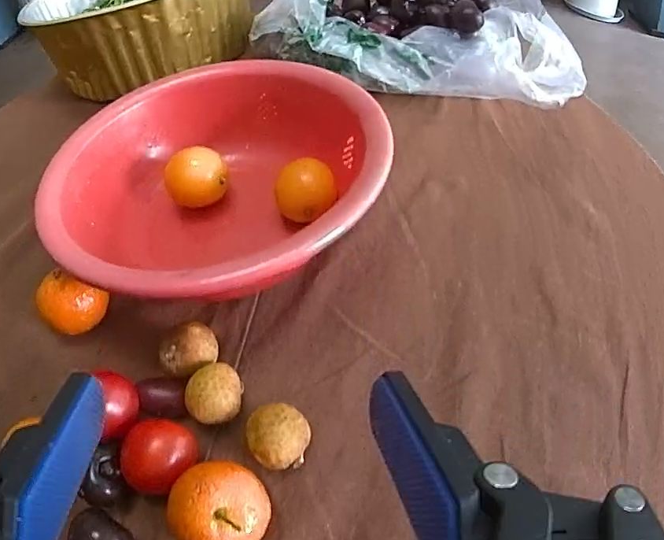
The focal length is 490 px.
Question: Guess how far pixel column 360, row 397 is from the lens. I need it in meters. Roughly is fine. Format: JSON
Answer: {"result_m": 0.21}

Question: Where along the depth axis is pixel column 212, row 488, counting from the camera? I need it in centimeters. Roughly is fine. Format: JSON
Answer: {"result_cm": 16}

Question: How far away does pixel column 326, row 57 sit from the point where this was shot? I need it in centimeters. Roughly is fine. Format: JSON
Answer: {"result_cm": 35}

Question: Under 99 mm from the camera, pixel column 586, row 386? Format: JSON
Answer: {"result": false}

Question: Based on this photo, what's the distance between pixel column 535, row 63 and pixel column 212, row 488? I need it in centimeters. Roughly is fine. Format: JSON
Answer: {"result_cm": 31}

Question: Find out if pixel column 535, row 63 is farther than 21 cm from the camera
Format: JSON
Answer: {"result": true}

